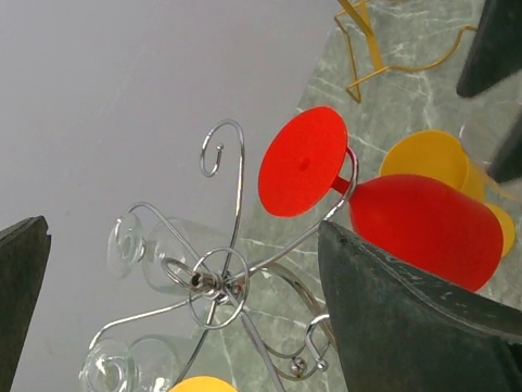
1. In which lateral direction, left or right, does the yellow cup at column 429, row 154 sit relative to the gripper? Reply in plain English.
To reach the yellow cup at column 429, row 154, the hand has to go right.
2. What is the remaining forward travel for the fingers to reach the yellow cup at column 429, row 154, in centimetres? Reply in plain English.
The fingertips would come level with the yellow cup at column 429, row 154 after a forward move of 22.0 centimetres.
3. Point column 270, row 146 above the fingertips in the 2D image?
Yes.
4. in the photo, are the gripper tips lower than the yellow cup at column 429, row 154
Yes.
